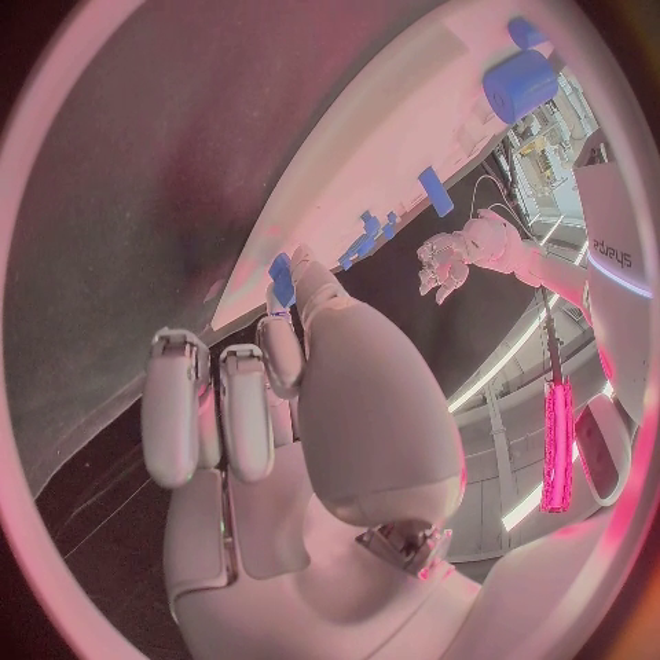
Prompt: Straight-line distance, the spot at (271,256) to the spot at (376,173), in mm? Format: JSON
Response: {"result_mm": 81}

Prompt: depth of the spot at (380,178)
(Unit: mm) Format: JSON
Response: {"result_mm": 95}

Prompt: Roughly how far is the spot at (197,264) from the spot at (165,301) in the actual scene, in mm? Format: JSON
Response: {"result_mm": 27}

Prompt: Depth reading at the spot at (469,371), in mm? Format: JSON
Response: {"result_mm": 1069}

Prompt: please estimate depth for the spot at (376,173)
(Unit: mm) Format: JSON
Response: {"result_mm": 88}

